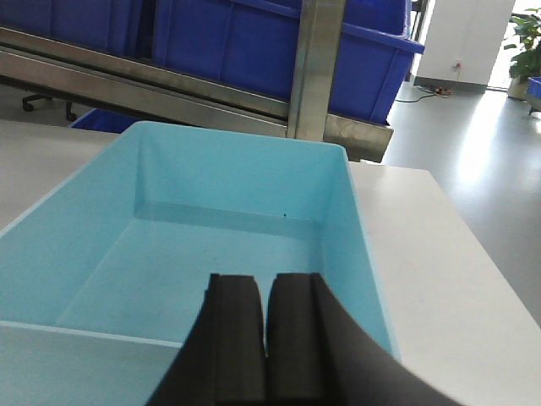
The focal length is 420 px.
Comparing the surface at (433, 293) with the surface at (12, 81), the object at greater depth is the surface at (12, 81).
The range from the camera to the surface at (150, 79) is 764 mm.
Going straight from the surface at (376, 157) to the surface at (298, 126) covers 153 mm.
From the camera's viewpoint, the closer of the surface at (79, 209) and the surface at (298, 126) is the surface at (79, 209).
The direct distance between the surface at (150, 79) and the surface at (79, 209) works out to 461 mm.
